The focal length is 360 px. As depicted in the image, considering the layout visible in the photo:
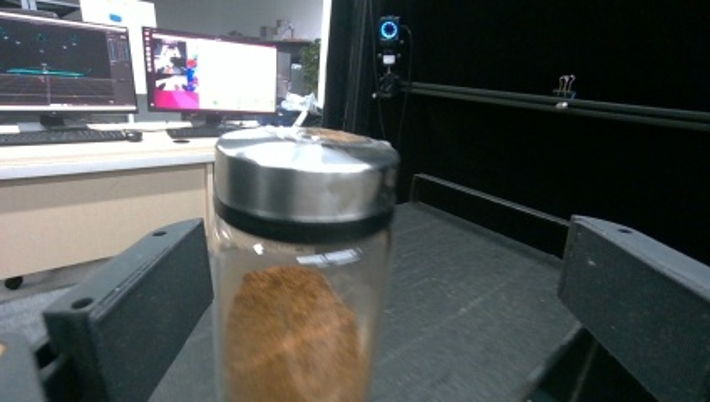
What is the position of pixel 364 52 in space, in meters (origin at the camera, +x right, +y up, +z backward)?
(0.034, 0.534, -1.301)

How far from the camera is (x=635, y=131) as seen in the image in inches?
35.03

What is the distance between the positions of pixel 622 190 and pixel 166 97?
71.53 inches

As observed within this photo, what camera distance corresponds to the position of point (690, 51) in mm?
802

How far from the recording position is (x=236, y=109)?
6.139 feet

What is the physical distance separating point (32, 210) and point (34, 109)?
51.4 cm

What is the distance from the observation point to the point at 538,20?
3.311 feet

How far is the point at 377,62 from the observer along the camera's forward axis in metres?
1.324

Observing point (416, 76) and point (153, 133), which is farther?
point (153, 133)

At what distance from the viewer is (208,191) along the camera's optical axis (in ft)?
5.131

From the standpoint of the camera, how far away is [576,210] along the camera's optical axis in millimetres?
1012

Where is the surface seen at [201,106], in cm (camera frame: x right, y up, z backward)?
(-75.5, 47.0, -178.8)

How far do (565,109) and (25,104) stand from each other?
192.8 centimetres

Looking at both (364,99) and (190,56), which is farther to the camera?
(190,56)

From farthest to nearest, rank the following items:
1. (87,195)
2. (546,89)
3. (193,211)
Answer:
(193,211)
(87,195)
(546,89)

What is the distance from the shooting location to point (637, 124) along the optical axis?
0.886 metres

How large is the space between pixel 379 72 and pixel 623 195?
85.9cm
